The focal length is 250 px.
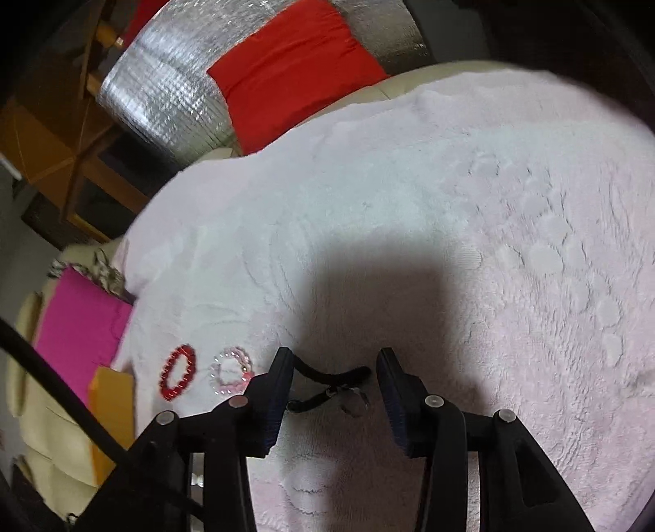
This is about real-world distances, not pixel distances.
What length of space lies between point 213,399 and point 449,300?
18.4cm

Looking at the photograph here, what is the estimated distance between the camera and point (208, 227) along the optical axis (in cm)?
34.9

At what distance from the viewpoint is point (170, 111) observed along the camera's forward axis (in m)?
0.583

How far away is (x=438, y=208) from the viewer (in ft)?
0.477

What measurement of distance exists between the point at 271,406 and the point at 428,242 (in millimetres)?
120

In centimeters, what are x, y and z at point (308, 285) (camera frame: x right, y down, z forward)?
(-1.6, -0.2, 17.3)

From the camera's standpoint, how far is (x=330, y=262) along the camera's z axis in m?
0.172

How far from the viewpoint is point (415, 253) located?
0.141 metres

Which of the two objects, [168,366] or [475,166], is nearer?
[475,166]

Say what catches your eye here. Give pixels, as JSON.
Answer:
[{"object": "pink bracelet", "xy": [245, 364]}, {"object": "red bracelet", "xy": [165, 378]}]

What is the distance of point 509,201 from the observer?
4.77 inches

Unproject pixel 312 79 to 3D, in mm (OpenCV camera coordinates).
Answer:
(-42, -469, 419)

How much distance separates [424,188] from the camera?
158 millimetres

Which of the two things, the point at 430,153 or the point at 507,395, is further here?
the point at 430,153

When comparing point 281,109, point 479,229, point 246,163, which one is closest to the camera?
point 479,229

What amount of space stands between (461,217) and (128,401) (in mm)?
459

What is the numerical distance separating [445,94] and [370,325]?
260mm

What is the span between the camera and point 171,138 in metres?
0.682
